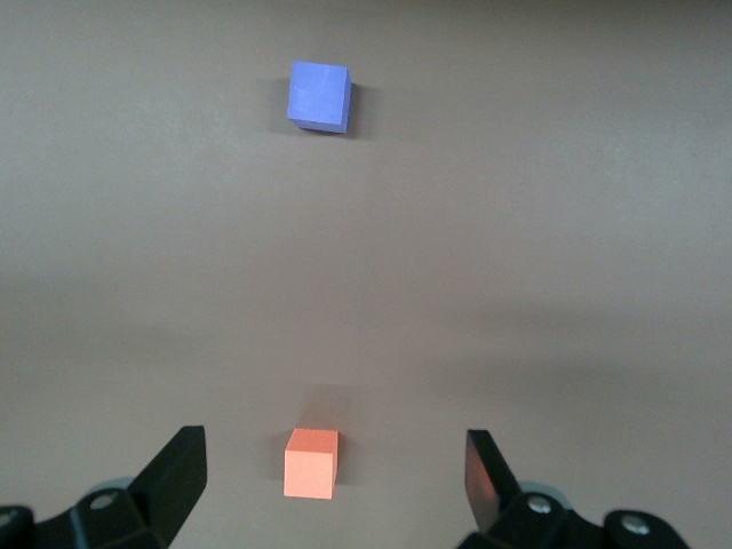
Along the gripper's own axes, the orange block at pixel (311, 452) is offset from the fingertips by 2.2 inches left, 7.9 inches down and 14.3 inches forward.
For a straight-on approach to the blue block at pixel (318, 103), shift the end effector 1.6 inches left and 8.2 inches up.
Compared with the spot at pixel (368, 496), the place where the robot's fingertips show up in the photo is higher.
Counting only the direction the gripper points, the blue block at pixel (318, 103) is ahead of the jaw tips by 13.4 inches.
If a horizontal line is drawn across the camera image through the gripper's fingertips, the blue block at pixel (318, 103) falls above it.
